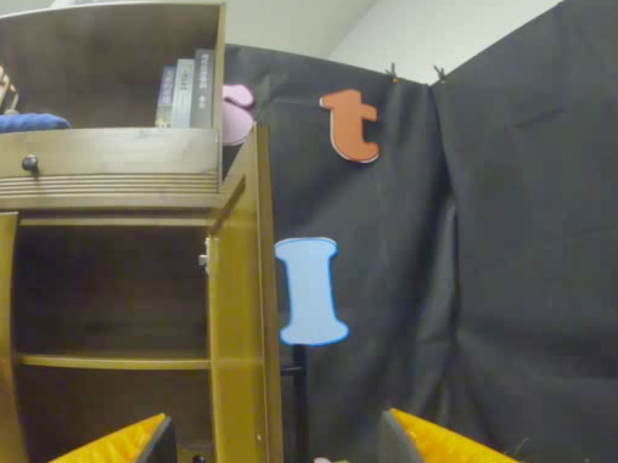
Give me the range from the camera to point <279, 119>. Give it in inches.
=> Around 41.6 in.
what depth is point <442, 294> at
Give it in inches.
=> About 40.4 in.
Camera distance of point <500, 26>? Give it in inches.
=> Estimated at 44.9 in.
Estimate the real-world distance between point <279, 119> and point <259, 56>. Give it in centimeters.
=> Roughly 28.1 cm in a straight line.
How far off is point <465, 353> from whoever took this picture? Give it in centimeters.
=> Depth: 95.7 cm.
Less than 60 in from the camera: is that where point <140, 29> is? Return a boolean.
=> true
